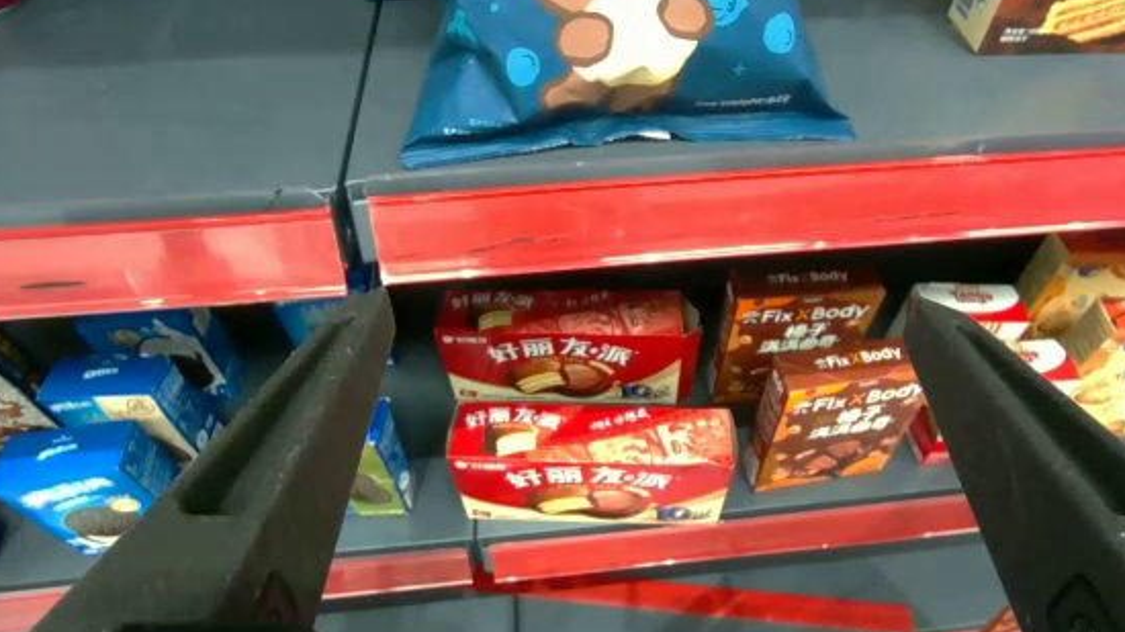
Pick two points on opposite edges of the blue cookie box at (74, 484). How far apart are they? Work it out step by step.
Real span ≈ 10.6 cm
Edges: (47, 527), (115, 422)
Span in pixels = √((115 - 47)² + (527 - 422)²) = 125 px
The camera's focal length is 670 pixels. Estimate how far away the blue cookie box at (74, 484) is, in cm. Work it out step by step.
Depth = focal length · real span / span in pixels = 670 · 10.6 / 125 = 56.8 cm
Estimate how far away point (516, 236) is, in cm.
31.7
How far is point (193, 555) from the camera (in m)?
0.071
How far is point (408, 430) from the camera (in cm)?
76.0
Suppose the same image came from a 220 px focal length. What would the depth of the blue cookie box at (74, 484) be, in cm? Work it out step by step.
Depth = focal length · real span / span in pixels = 220 · 10.6 / 125 = 18.7 cm
